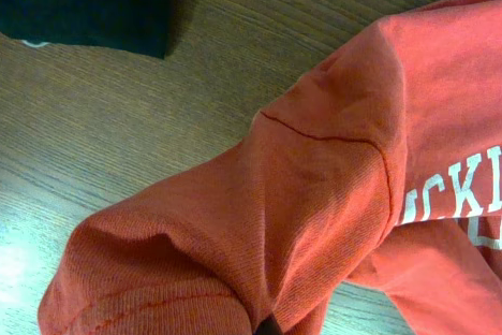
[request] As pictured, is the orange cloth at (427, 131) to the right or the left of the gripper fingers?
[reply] right
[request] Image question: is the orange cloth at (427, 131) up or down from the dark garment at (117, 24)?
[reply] down
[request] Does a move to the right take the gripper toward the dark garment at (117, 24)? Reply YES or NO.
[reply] NO
